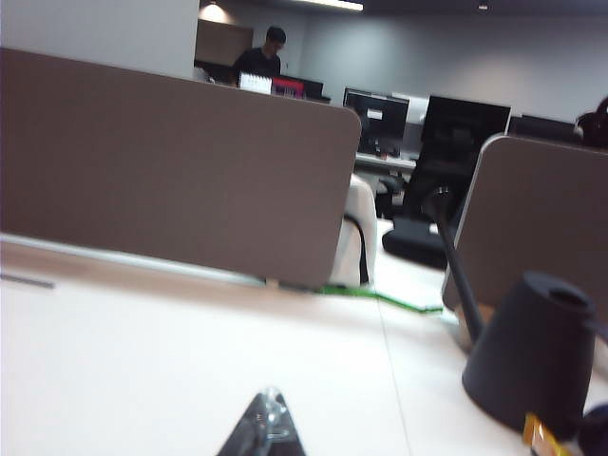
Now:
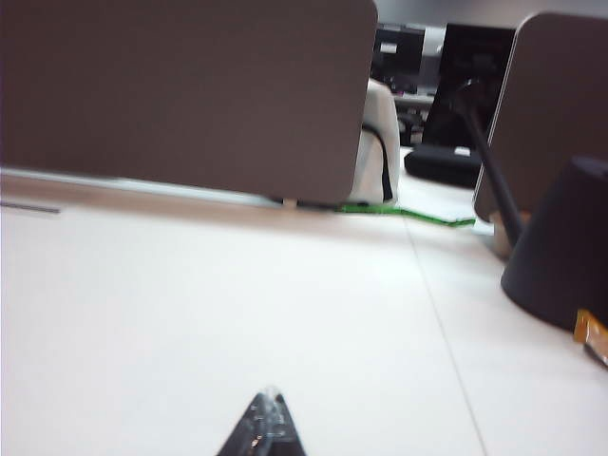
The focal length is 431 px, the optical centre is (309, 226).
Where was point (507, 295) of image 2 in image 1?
[467, 393]
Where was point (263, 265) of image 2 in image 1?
[244, 352]
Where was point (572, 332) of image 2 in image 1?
[521, 434]
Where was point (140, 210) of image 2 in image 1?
[131, 286]
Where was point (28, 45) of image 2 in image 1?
[42, 127]
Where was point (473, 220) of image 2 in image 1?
[441, 309]
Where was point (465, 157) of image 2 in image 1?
[438, 238]
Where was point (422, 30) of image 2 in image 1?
[406, 100]
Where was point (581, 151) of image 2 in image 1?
[537, 255]
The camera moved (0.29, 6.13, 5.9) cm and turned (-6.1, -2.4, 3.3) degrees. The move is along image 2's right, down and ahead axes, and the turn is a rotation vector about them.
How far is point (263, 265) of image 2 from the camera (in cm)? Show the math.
In image 1: (244, 352)
Lens distortion: small
Without the rotation = (244, 352) rotated by (6.1, 2.4, -3.3) degrees = (270, 306)
Parallax in y = 306 - 265 = 41 px
Pixels from centre = 306 - 226 = 80 px
Depth = (focal length × move down - pixels from centre × move ahead) / parallax = (431 × 6.13 - 80 × 5.9) / 41 = (2642.03 - 472) / 41 = 2170.03 / 41 = 52.9 cm
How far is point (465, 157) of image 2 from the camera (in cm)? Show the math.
In image 1: (438, 238)
Lens distortion: small
Without the rotation = (438, 238) rotated by (6.1, 2.4, -3.3) degrees = (458, 184)
Parallax in y = 184 - 157 = 27 px
Pixels from centre = 184 - 226 = -42 px
Depth = (focal length × move down - pixels from centre × move ahead) / parallax = (431 × 6.13 - (-42) × 5.9) / 27 = (2642.03 - (-247.8)) / 27 = 2889.83 / 27 = 107.0 cm
